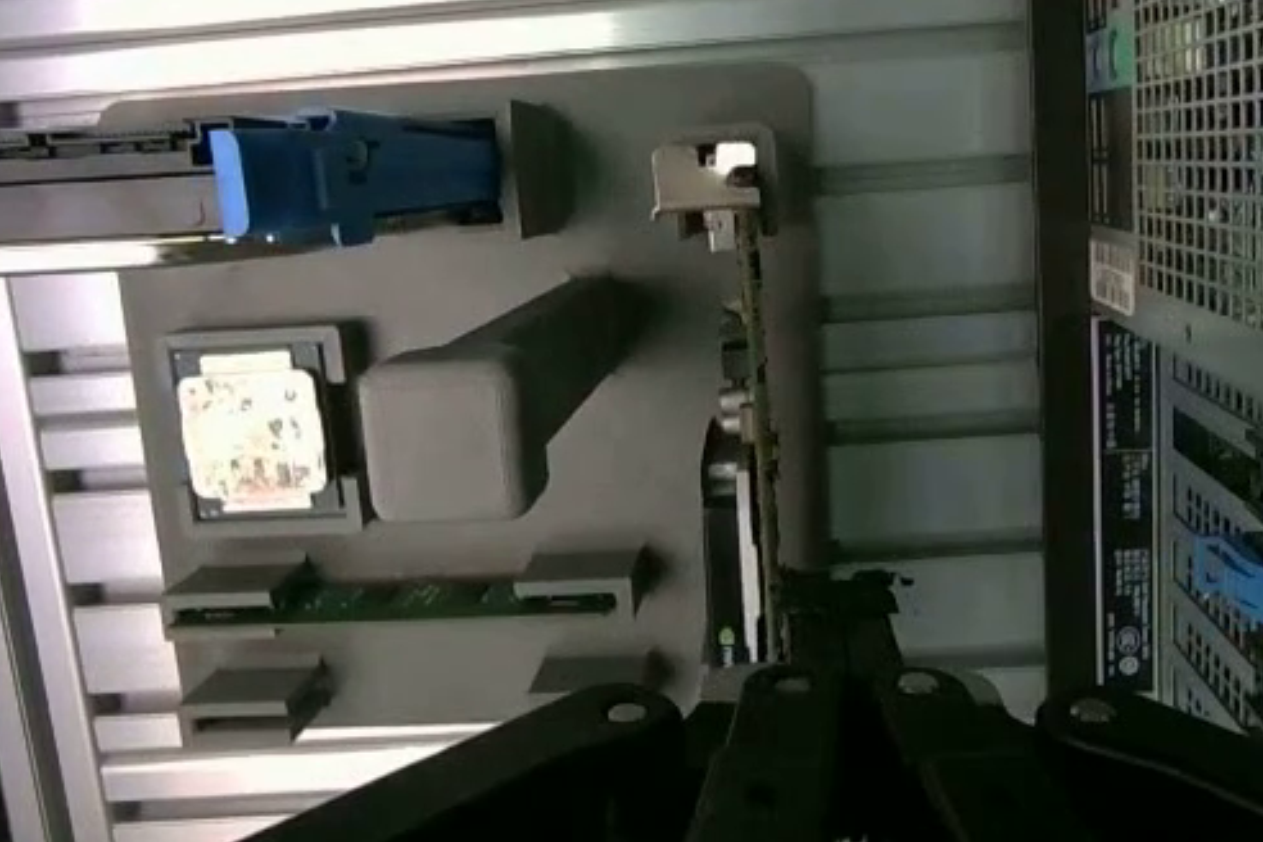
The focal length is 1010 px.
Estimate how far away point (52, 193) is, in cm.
16.1
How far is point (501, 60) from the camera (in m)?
0.308
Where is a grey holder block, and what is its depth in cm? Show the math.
Location: (240, 707)
Endpoints: (250, 667), (260, 746)
Apparent size = sqrt((260 - 250)^2 + (746 - 667)^2) = 80 px
Real size ≈ 2.6 cm
Distance from the camera = focal length * real size / apparent size = 1010 * 2.6 / 80 = 32.8 cm
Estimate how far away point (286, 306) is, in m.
0.317
